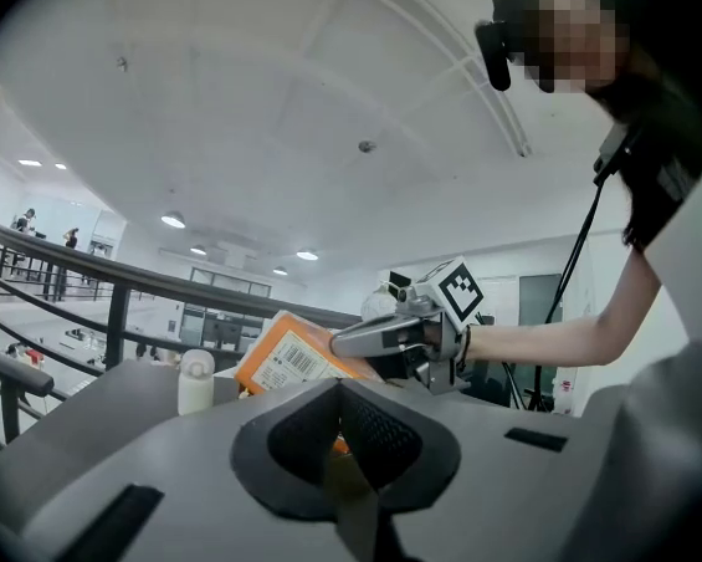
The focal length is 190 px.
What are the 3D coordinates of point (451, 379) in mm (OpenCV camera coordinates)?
(127, 122, 202)

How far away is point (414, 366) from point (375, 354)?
0.180 ft

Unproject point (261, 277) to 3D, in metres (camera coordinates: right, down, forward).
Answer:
(-3.181, -0.125, 6.255)

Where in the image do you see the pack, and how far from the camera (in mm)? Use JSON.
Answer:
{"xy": [282, 356], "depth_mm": 177}

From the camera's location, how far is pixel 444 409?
0.218 feet

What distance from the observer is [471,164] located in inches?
94.51

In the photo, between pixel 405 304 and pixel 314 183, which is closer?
pixel 405 304

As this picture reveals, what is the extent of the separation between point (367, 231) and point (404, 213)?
1034 millimetres

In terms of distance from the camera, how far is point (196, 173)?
9.160ft

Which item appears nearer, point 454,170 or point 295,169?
point 454,170

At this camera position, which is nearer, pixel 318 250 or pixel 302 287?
pixel 318 250

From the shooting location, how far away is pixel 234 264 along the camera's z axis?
533.0 cm

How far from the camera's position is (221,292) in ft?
1.844

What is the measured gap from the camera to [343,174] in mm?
3106

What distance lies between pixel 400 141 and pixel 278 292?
5.732 m

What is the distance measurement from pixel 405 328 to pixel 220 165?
421.6cm

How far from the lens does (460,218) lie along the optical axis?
2.621 metres

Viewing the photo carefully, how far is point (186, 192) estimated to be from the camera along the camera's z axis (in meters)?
3.199
